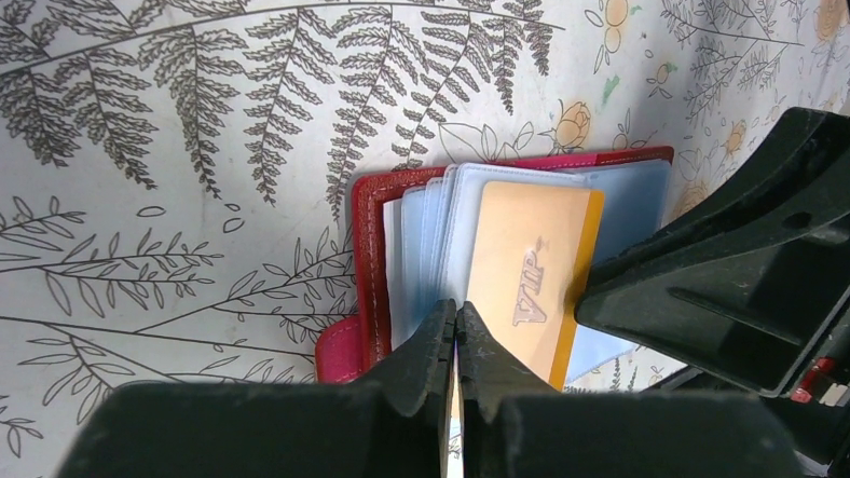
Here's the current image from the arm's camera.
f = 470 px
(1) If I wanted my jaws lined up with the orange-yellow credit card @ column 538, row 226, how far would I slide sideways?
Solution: 2.9 centimetres right.
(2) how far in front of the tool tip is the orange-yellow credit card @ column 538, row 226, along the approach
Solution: 2.7 centimetres.
